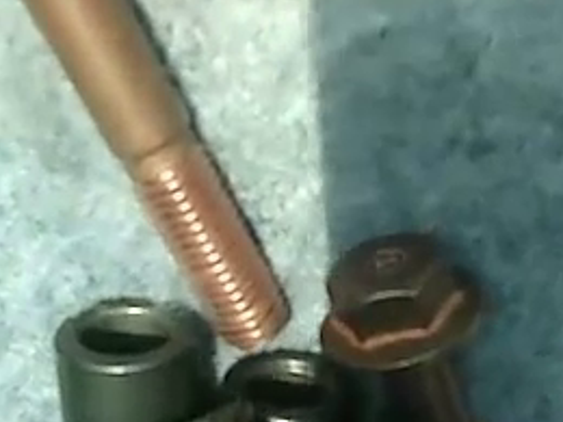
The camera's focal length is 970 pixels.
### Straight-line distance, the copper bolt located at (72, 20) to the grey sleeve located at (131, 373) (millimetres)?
roughly 41 millimetres

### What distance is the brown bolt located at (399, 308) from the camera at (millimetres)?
It's roughly 107 millimetres from the lens.

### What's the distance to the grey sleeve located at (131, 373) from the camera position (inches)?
It's 4.5 inches away.

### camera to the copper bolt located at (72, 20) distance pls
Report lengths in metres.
About 0.105 metres from the camera.

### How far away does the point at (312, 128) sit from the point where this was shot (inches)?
It's roughly 4.7 inches from the lens.

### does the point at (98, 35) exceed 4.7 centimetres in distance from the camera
yes

